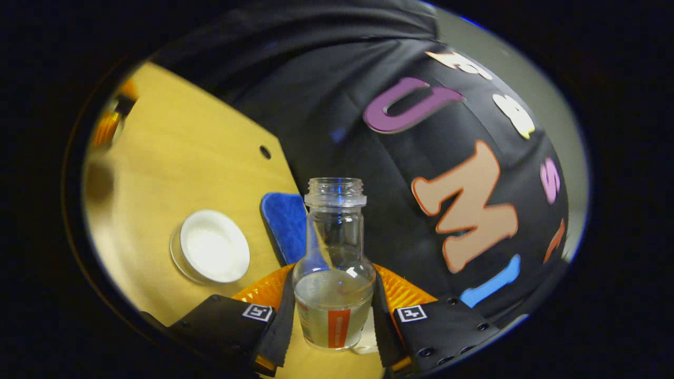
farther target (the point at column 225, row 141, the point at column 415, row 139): The point at column 415, row 139
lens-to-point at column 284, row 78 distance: 53.2 cm
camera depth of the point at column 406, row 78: 46.0 cm
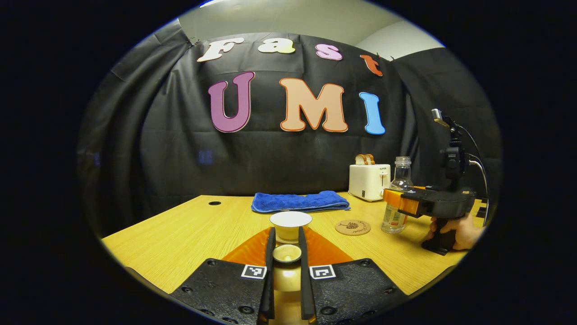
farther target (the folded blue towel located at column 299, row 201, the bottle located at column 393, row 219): The folded blue towel
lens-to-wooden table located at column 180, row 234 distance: 22.6 cm
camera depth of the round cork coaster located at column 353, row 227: 29.8 cm
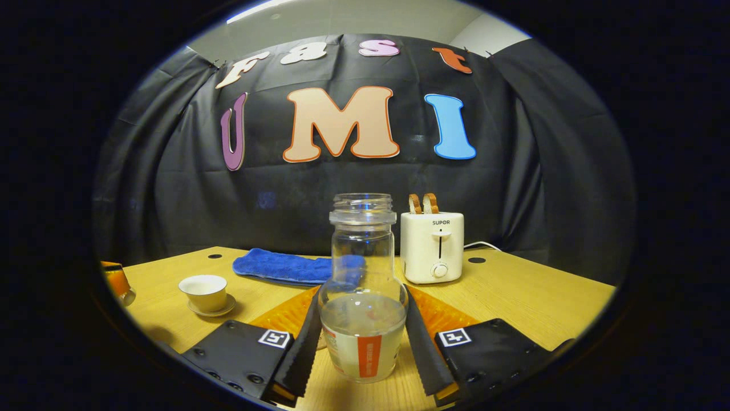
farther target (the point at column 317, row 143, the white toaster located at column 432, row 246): The point at column 317, row 143
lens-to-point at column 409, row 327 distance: 9.3 cm
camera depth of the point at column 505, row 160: 52.9 cm
